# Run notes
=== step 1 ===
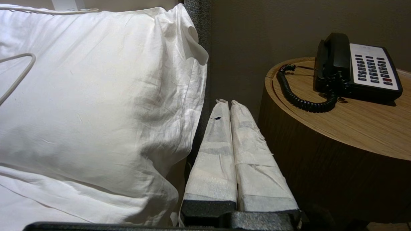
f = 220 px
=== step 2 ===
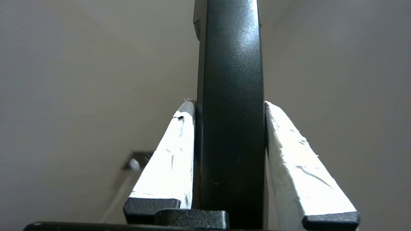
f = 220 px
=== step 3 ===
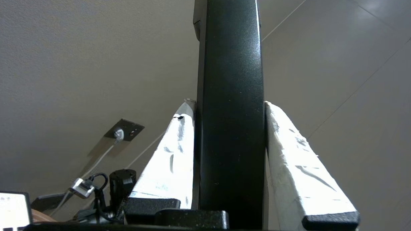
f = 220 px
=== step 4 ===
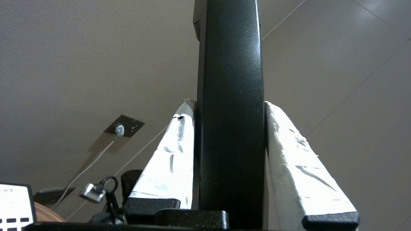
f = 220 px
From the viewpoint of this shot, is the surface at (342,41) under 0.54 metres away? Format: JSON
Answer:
{"result": false}
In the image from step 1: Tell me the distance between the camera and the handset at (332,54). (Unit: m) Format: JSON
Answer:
{"result_m": 0.44}
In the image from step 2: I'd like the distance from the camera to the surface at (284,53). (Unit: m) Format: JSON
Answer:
{"result_m": 1.03}
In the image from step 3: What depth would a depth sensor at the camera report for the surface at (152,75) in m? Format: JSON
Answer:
{"result_m": 0.71}
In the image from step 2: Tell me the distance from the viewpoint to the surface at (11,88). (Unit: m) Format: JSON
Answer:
{"result_m": 0.37}
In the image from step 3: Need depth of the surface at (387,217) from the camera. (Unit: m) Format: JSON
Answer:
{"result_m": 0.85}
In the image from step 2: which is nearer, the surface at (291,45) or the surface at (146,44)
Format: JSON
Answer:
{"result": "surface at (146,44)"}
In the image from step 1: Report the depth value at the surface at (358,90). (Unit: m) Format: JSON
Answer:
{"result_m": 0.42}
